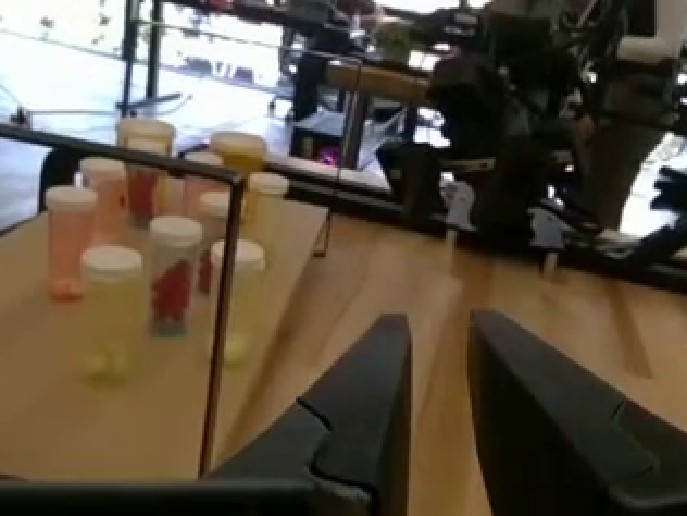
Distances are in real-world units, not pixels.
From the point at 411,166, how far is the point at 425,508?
317mm

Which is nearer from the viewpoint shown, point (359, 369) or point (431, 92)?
point (359, 369)

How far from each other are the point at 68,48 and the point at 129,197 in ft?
13.907

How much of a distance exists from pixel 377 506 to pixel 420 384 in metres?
0.423

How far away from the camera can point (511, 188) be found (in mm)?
571

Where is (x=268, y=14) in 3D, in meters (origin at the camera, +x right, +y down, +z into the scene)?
(-0.393, -1.289, 3.675)

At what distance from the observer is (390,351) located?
0.089 m

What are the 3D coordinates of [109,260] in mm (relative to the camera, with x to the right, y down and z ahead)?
(-105, 1, 323)

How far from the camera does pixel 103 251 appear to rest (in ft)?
1.078

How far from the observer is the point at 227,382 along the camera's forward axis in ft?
1.184

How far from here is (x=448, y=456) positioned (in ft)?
1.330

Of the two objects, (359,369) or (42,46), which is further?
(42,46)

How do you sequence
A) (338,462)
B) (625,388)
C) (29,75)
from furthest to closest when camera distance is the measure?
(29,75) → (625,388) → (338,462)

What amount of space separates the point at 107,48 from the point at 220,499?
14.910 ft

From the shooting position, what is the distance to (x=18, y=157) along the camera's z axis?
3.288 meters

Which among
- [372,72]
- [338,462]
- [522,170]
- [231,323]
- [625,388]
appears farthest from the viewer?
[372,72]

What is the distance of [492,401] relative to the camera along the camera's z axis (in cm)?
9.0

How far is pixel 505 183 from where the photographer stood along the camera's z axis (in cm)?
56.5

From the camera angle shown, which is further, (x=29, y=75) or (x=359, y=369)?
(x=29, y=75)

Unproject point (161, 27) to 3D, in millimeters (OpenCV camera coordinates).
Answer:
(-1006, -1283, 3887)

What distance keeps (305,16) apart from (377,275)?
129.65 inches

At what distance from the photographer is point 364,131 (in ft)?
7.150

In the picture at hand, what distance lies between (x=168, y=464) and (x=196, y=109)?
3.681m
